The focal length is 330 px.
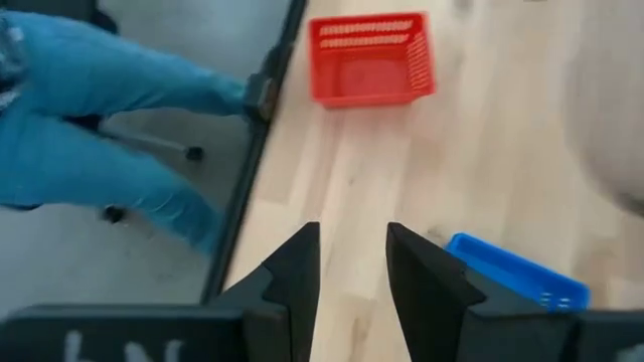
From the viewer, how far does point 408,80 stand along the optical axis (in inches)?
18.07

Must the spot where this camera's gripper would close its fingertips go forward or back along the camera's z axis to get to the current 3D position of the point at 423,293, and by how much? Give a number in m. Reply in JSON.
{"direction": "back", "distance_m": 0.035}

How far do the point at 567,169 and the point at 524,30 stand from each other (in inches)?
8.18

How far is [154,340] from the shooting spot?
35mm

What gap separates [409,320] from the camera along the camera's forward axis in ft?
0.276

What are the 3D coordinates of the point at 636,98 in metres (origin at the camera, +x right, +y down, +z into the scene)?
(0.436, -0.117, 0.448)

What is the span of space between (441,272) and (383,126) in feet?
1.307

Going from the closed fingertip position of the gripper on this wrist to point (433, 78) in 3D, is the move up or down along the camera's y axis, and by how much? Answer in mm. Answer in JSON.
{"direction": "up", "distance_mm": 144}

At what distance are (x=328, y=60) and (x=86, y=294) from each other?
1.205m

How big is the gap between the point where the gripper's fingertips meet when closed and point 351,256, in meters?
0.328

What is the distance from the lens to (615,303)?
409mm

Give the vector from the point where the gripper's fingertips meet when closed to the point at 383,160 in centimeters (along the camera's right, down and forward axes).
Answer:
(7.4, -4.8, 33.5)

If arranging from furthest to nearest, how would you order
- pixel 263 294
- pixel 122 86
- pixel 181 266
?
pixel 181 266 > pixel 122 86 > pixel 263 294

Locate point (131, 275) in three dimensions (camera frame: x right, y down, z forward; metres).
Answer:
(-0.670, 0.327, 1.140)

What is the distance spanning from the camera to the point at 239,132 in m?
1.196

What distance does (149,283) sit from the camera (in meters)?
1.132

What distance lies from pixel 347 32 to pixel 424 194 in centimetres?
23.8

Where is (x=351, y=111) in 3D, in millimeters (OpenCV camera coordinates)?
(42, -100, 457)

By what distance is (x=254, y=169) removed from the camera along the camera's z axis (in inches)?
17.53

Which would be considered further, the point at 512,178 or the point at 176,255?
the point at 176,255

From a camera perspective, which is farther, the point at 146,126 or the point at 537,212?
the point at 146,126

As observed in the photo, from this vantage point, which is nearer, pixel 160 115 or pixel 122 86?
pixel 122 86

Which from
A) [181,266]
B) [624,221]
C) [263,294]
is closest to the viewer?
[263,294]

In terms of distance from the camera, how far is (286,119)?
45.8 centimetres

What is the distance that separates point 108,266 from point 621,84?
4.707 feet

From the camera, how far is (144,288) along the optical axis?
1129 millimetres

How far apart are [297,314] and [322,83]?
430mm
